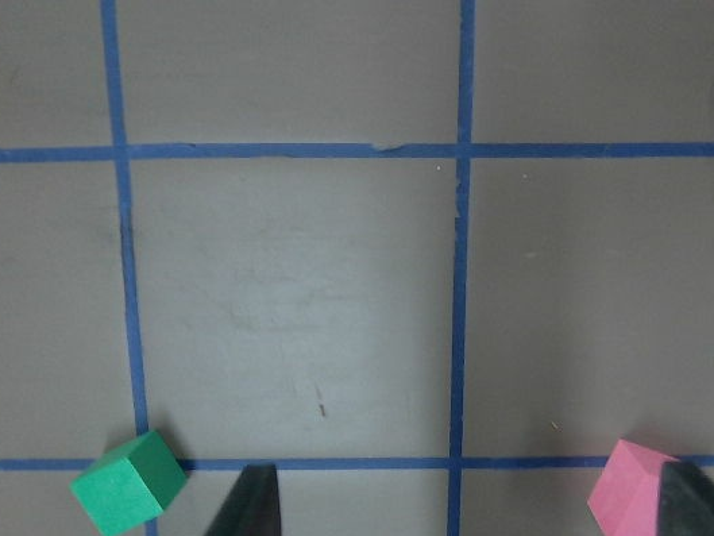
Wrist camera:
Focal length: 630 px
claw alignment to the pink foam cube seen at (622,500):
12.4 cm to the right; 14.4 cm down
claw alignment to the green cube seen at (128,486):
22.0 cm to the left; 13.0 cm down
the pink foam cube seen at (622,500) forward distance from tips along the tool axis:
26.6 cm
